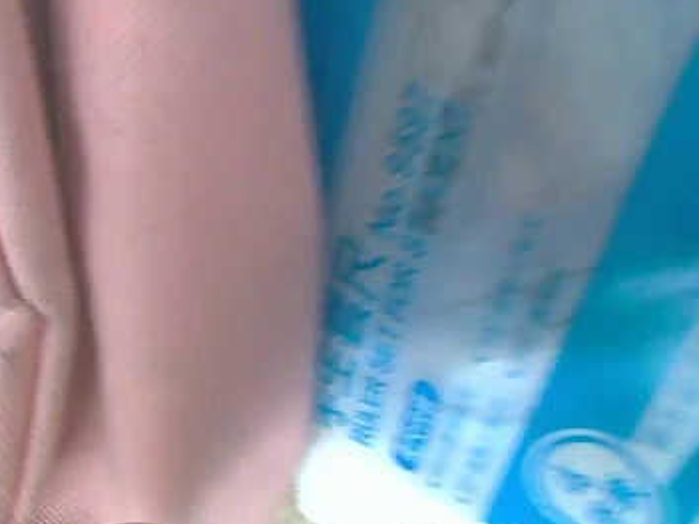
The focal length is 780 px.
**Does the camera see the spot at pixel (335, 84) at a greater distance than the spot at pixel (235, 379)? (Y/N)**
N

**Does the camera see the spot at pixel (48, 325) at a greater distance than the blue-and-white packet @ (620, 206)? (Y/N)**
Y

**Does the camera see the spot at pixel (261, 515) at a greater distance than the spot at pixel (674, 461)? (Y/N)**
Y

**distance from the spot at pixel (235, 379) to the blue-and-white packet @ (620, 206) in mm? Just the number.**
68

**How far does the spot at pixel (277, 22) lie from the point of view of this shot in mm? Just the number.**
103

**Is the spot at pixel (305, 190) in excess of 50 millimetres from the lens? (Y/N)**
Y

